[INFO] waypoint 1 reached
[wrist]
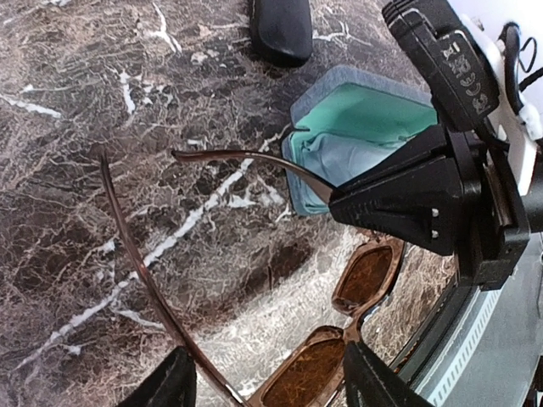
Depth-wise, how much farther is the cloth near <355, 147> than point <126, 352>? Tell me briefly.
9.6 cm more distance.
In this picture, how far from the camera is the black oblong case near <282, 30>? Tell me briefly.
I'd estimate 22.9 cm.
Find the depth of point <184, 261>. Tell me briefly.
Depth: 18.4 cm.
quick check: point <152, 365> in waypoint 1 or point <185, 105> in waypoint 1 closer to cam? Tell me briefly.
That's point <152, 365> in waypoint 1.
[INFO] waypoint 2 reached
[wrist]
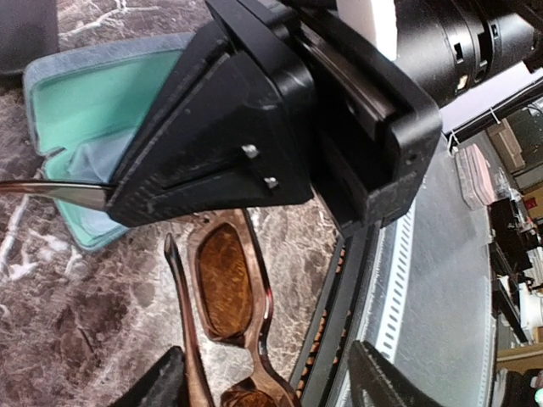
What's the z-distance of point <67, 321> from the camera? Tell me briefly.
I'd say 13.6 cm.
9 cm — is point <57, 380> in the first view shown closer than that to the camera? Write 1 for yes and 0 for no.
0
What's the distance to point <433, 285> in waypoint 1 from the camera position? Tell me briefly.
About 28.2 cm from the camera.
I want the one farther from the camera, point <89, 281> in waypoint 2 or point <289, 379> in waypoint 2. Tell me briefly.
It would be point <289, 379> in waypoint 2.
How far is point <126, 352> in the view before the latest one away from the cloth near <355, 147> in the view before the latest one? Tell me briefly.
Just about 24.1 cm.
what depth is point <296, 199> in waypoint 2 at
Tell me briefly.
Looks like 11.5 cm.
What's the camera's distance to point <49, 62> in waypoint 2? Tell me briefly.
Point <49, 62> in waypoint 2 sits about 9.9 cm away.
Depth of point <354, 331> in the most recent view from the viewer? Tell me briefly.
Roughly 25.1 cm.
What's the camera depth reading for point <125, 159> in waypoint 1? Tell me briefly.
18.2 cm.
